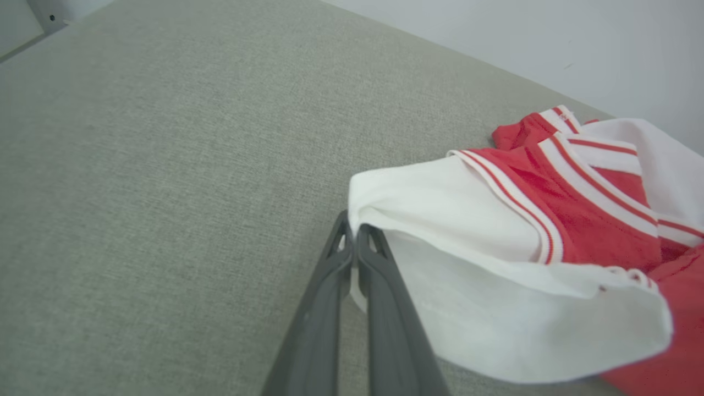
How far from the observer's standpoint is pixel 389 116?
0.200 metres

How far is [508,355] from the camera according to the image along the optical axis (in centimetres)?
12.7

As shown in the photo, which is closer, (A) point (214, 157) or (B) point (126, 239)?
(B) point (126, 239)

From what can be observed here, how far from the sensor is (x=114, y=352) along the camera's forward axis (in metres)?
0.102

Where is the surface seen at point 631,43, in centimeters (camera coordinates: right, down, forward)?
(48.4, -24.9, 43.0)

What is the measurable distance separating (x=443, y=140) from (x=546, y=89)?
9.31 inches

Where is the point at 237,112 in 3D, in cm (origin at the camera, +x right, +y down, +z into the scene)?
(-7.2, -4.8, 17.1)

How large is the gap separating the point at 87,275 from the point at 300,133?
4.91 inches

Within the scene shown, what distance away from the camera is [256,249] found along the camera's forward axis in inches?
5.11

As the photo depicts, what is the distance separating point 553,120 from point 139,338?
26.6cm

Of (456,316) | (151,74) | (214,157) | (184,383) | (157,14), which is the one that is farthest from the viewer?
(157,14)

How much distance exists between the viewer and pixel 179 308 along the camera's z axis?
4.46 inches

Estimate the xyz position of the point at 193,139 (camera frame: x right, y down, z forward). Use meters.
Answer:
(-0.090, -0.028, 0.153)

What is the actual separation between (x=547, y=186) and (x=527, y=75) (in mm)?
466

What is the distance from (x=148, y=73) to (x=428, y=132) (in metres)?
0.199

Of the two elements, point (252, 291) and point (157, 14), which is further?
point (157, 14)

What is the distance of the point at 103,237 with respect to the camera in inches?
4.69

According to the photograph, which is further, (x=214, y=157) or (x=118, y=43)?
(x=118, y=43)

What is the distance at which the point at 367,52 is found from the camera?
9.93 inches

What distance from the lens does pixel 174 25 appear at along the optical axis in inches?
8.62

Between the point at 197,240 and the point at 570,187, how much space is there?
0.672ft

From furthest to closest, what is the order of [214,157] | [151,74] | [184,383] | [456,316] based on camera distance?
[151,74] > [214,157] > [456,316] > [184,383]

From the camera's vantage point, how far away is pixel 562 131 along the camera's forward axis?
179 millimetres
